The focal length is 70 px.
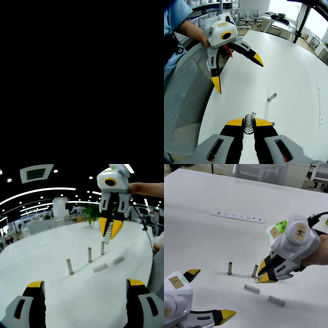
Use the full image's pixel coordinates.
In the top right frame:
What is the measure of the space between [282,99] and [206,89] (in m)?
0.316

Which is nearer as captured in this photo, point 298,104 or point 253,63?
point 298,104

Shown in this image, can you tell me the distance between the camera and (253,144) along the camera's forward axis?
0.171 meters

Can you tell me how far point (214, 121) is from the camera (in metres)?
0.203

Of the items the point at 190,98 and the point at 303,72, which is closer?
the point at 190,98

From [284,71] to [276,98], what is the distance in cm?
15.9

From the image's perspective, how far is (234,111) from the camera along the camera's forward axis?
22.7cm

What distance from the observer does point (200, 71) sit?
24.1 centimetres

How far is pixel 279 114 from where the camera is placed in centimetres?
22.5

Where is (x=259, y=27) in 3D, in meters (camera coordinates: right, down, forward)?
(0.535, -2.364, 2.451)

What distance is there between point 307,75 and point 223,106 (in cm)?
49.1

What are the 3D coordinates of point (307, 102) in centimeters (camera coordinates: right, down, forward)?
(29.9, 9.8, 24.5)

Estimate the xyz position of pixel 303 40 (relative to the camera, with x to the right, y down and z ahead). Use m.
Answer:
(3.157, -2.378, 2.581)

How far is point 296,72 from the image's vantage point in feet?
1.080

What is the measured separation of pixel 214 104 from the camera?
0.764ft

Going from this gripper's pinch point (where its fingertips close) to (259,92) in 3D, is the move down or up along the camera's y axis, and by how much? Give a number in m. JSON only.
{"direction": "up", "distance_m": 0.026}

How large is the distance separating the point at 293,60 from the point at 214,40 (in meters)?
0.456

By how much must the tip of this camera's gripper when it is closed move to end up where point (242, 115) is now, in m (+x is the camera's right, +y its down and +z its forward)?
(-0.021, 0.046, 0.098)

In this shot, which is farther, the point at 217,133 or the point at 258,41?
the point at 258,41

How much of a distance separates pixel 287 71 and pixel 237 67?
251mm

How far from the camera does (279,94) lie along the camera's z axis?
0.867 ft

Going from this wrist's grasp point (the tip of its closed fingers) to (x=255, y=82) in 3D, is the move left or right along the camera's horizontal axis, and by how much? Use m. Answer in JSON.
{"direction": "right", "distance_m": 0.029}

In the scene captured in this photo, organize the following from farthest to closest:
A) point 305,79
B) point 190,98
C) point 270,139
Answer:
point 305,79 > point 190,98 > point 270,139

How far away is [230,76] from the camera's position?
0.959 feet

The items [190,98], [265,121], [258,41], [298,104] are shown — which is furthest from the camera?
[258,41]

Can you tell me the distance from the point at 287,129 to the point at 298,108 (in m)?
0.099

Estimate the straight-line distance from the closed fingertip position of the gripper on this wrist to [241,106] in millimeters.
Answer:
118
